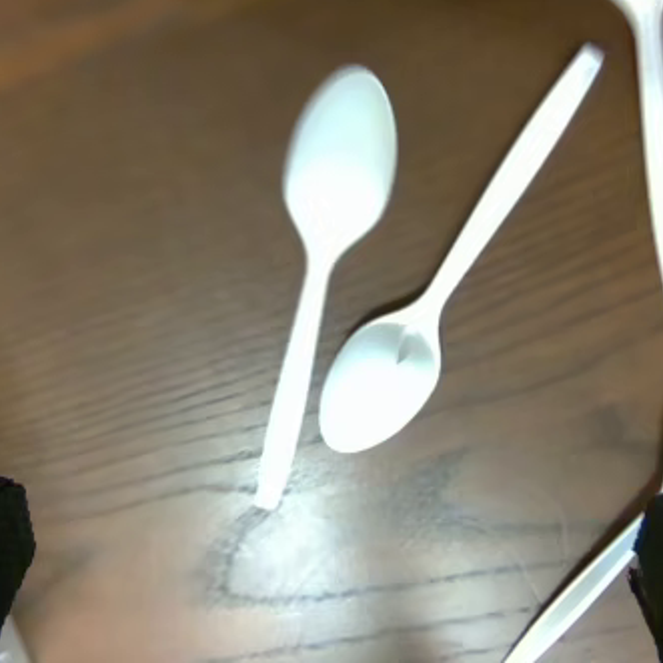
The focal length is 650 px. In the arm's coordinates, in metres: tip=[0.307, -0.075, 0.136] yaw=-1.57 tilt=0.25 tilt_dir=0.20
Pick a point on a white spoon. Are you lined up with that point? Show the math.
White spoon: at (385, 371)
Where the gripper would land: (351, 319)
Gap right in the image ≈ 0.013 m
Gap up in the image ≈ -0.019 m
Image right, in the arm's axes = (cos(yaw), sin(yaw)) = (cos(-1.57), sin(-1.57)) = (0.001, -1.000)
Image up, in the arm's axes = (-sin(yaw), cos(yaw)) = (1.000, 0.001)
Move = gap right × image right + gap up × image up = 0.013 × (0.001, -1.000) + (-0.019) × (1.000, 0.001) = (-0.019, -0.013) m
New position = tip + move = (0.307, -0.075) + (-0.019, -0.013) = (0.288, -0.088) m
Length of the move = √((-0.019)² + (-0.013)²) = 0.023 m
Lined up (within 0.02 m)? 0.023 ≥ 0.02, so no
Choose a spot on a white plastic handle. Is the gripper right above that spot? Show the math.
White plastic handle: at (541, 133)
Where the gripper would land: (351, 319)
Gap right in the image ≈ 0.065 m
Gap up in the image ≈ 0.068 m
Image right, in the arm's axes = (cos(yaw), sin(yaw)) = (cos(-1.57), sin(-1.57)) = (0.001, -1.000)
Image up, in the arm's axes = (-sin(yaw), cos(yaw)) = (1.000, 0.001)
Move = gap right × image right + gap up × image up = 0.065 × (0.001, -1.000) + 0.068 × (1.000, 0.001) = (0.068, -0.065) m
New position = tip + move = (0.307, -0.075) + (0.068, -0.065) = (0.375, -0.140) m
Length of the move = √(0.068² + (-0.065)²) = 0.094 m
Lined up (within 0.02 m)? 0.094 ≥ 0.02, so no
